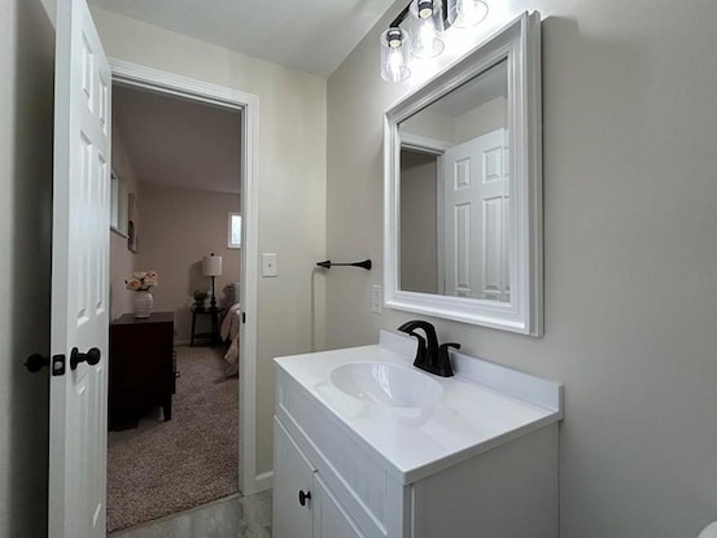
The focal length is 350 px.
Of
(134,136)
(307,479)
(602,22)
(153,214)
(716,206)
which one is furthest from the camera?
(153,214)

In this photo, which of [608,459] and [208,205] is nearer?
[608,459]

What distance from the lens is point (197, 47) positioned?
5.63 ft

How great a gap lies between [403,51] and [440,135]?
36cm

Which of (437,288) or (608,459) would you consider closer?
(608,459)

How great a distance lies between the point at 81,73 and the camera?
1.06 meters

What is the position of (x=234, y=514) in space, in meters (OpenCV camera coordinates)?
(-0.58, 1.15, 1.69)

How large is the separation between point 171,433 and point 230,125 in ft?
7.85

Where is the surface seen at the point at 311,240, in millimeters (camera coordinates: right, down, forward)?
(-267, -167, 2027)

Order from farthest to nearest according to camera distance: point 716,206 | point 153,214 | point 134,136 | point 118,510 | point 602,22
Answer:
point 153,214, point 134,136, point 118,510, point 602,22, point 716,206

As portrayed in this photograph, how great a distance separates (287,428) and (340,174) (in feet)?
4.19

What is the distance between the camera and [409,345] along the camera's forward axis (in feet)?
4.42

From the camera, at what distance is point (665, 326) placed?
0.66m

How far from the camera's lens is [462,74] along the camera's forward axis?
110cm

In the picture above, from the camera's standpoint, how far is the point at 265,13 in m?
1.53

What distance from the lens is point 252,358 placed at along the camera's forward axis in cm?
184

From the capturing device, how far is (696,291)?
2.04 ft

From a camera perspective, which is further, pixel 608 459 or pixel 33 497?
pixel 33 497

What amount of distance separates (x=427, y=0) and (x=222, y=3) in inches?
36.3

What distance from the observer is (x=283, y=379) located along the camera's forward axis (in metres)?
1.20

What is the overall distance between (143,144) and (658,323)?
13.6ft

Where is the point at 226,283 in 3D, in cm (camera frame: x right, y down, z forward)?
(-212, 22, 572)

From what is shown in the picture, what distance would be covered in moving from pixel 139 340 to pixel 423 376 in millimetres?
2184
